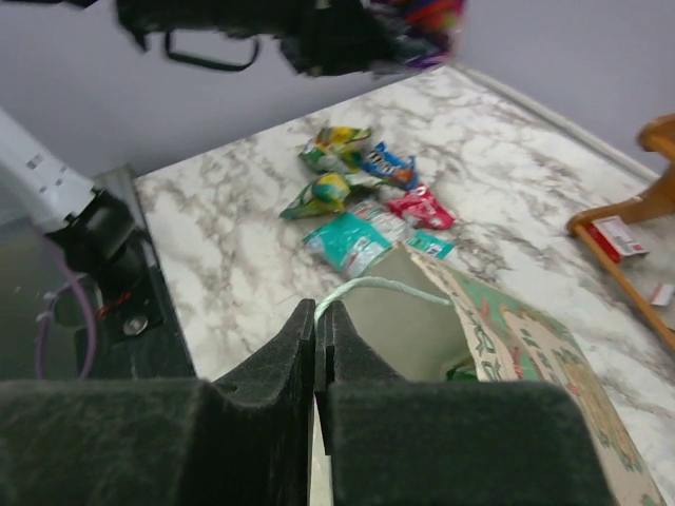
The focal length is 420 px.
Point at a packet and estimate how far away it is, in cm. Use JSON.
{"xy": [383, 163], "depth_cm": 68.3}
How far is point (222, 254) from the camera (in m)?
0.614
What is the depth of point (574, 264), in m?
0.547
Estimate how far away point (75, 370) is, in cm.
50.9
